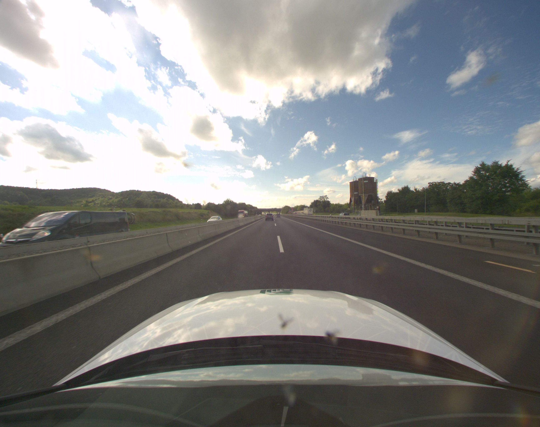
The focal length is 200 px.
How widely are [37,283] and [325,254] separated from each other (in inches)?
291

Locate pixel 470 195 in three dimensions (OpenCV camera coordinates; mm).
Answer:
(45628, -3872, 46762)

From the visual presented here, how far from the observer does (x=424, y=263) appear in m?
5.86

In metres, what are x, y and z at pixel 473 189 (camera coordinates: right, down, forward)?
(45.16, -5.01, 45.66)

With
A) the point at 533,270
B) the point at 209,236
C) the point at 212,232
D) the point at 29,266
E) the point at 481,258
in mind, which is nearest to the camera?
the point at 29,266

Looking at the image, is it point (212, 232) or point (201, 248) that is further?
point (212, 232)

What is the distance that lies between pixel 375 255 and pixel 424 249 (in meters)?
2.58

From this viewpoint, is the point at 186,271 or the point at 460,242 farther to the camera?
the point at 460,242

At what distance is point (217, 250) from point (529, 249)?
1220 centimetres

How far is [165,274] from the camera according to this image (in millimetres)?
5232

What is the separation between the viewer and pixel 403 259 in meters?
6.44

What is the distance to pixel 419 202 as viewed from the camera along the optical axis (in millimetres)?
68954

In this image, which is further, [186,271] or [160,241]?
[160,241]

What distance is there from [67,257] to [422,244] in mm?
12214

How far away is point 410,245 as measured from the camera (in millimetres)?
8916

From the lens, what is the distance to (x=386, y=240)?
1073 cm

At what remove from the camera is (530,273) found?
4.80 metres

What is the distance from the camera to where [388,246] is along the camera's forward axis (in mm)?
8769

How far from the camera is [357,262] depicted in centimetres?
614

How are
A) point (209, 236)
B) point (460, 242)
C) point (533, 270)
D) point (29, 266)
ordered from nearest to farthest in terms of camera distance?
point (29, 266), point (533, 270), point (460, 242), point (209, 236)

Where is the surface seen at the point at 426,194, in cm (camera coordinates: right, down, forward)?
(5135, -584, 6770)

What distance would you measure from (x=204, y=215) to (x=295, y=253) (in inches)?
2785

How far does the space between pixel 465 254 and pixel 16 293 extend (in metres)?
11.5
